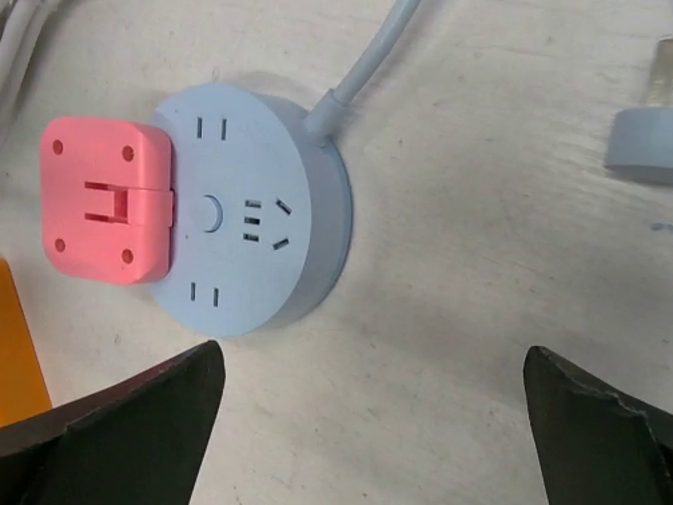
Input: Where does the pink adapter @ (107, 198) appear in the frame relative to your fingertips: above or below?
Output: above
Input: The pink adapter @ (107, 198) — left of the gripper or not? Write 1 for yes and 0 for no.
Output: 1
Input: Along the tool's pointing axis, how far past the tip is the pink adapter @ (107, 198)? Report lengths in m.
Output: 0.079 m
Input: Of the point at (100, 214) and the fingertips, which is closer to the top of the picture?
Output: the point at (100, 214)
